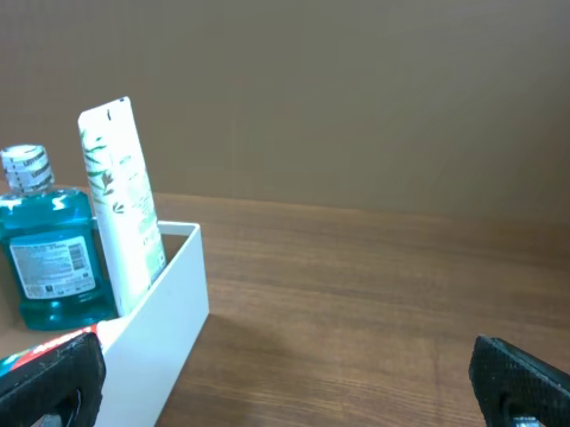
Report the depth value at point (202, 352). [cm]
34.8cm.

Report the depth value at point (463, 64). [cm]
50.2cm.

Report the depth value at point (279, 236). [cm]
54.3cm.

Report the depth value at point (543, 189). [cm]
55.2cm.

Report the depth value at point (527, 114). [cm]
51.3cm.

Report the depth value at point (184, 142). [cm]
63.8cm.

